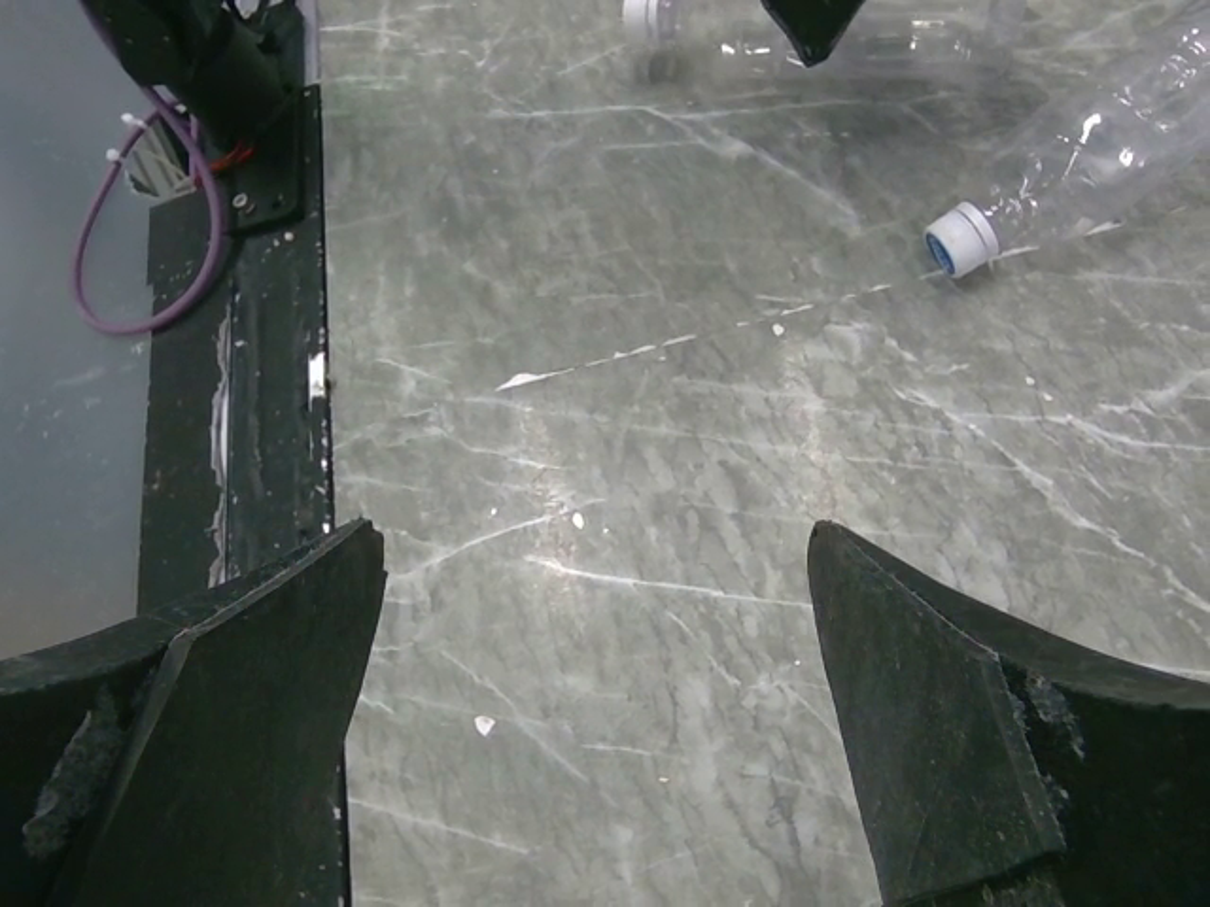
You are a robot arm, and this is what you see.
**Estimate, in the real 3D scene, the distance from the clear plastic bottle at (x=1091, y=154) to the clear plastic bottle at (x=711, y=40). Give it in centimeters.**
23.1 centimetres

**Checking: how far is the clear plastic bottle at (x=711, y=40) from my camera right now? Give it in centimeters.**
46.1 centimetres

